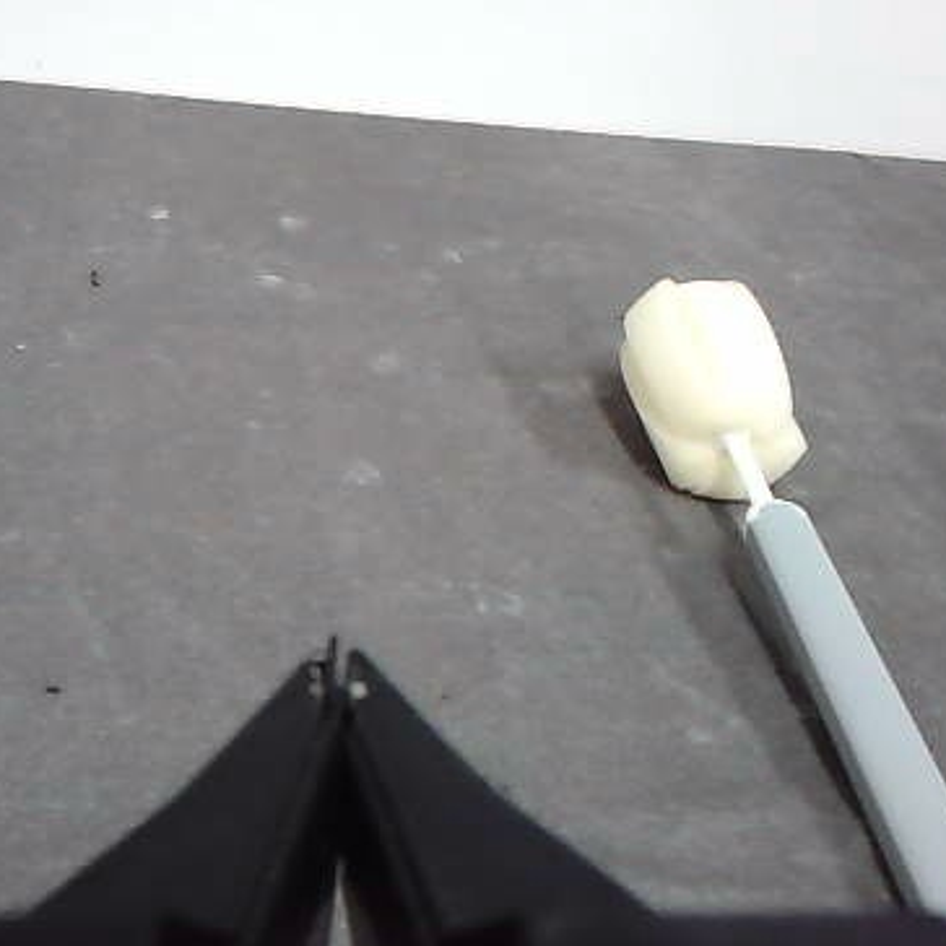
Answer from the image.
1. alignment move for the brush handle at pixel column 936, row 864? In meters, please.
Right by 0.134 m, then down by 0.108 m.
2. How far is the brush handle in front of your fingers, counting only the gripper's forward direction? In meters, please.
About 0.101 m.
